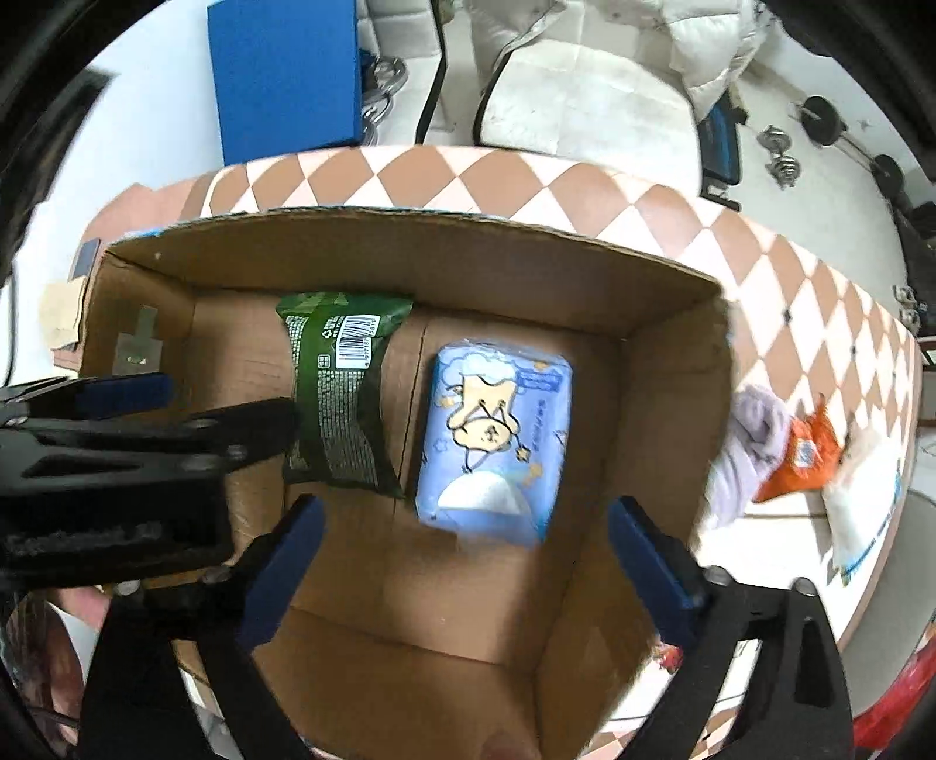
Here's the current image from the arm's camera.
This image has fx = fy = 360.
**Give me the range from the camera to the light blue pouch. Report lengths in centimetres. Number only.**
17.2

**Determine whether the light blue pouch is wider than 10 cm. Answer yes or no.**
No.

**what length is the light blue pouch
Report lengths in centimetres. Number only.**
9.6

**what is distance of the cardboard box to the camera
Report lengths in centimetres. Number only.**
21.3

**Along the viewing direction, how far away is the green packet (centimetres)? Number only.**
16.3

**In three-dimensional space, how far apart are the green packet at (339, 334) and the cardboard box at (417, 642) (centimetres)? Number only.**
21.4

